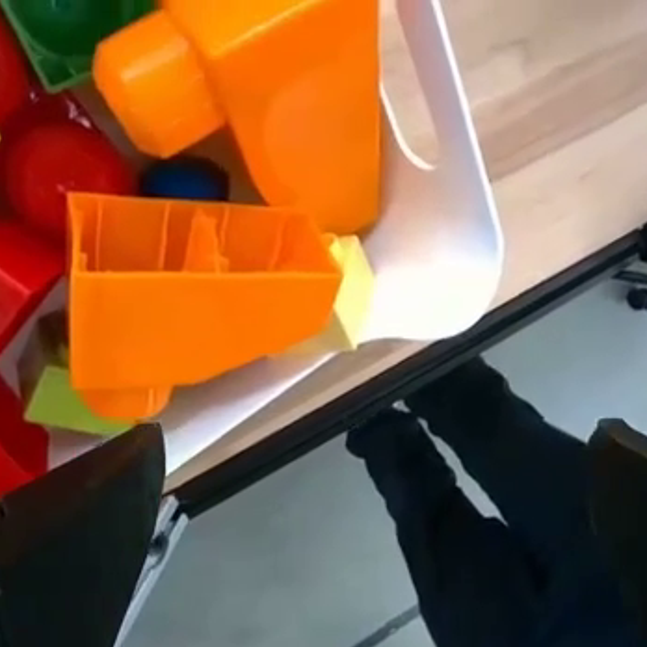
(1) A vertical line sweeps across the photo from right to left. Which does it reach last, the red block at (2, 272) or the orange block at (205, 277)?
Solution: The red block
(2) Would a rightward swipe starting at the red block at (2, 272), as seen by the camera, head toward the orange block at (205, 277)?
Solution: Yes
